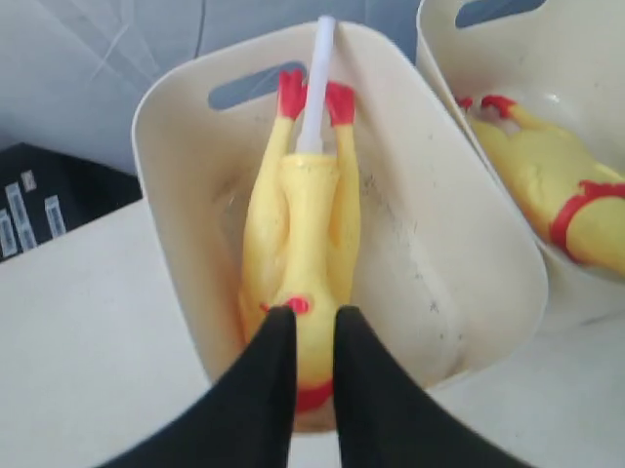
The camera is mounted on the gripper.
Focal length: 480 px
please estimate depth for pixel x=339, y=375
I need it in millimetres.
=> 100 mm
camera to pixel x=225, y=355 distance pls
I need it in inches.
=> 10.1 in
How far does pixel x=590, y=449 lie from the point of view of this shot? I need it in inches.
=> 12.7 in
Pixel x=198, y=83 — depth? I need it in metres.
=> 0.318 m
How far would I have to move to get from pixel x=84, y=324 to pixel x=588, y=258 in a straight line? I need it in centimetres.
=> 35.7 cm
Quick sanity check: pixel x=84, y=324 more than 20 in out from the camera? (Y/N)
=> N
